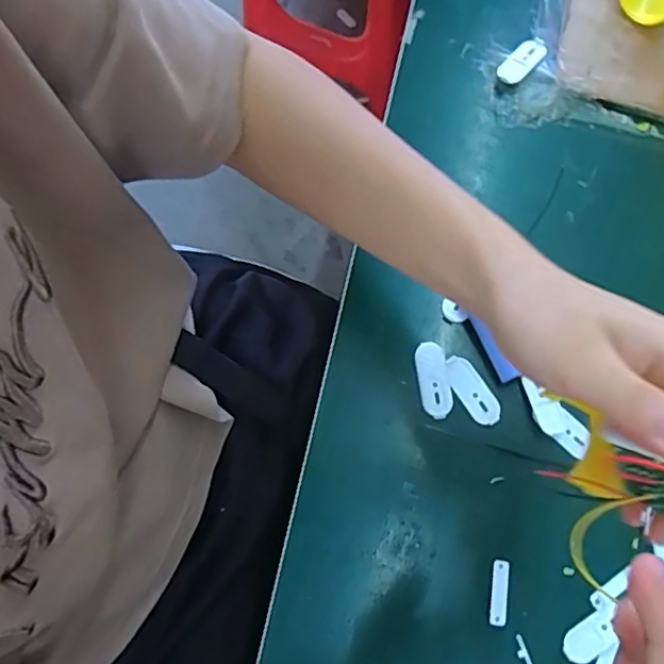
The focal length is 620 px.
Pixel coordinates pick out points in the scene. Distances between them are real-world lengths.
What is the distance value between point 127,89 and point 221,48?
0.211ft

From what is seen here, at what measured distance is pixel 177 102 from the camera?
31.6 cm

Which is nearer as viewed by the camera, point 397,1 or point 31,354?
point 31,354

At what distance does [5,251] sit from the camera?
0.866 feet

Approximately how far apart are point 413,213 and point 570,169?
20.8 centimetres

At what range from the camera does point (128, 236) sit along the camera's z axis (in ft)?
1.17

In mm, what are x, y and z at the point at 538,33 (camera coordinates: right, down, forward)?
(164, -229, 476)

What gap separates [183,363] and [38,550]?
177 millimetres

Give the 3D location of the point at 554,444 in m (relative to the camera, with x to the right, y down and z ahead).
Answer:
(0.148, 0.074, 0.381)

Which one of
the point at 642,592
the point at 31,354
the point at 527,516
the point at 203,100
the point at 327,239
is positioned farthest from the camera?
the point at 327,239

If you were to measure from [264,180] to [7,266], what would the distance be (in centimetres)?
16.1

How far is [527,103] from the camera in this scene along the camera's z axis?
0.46m

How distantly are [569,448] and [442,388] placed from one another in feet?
0.31

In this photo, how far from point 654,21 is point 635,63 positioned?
39 mm

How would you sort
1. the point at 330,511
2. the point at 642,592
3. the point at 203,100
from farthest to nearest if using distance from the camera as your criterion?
the point at 330,511 > the point at 203,100 > the point at 642,592

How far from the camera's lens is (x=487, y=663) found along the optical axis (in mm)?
344

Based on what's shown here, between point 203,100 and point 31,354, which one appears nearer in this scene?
point 31,354

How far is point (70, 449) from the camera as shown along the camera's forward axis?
321 millimetres

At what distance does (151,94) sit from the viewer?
306 mm

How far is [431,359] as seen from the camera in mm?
400

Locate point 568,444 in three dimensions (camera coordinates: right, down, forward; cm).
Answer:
(15.8, 7.5, 38.2)

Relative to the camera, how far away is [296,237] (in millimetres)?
1244

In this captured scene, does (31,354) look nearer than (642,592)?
No
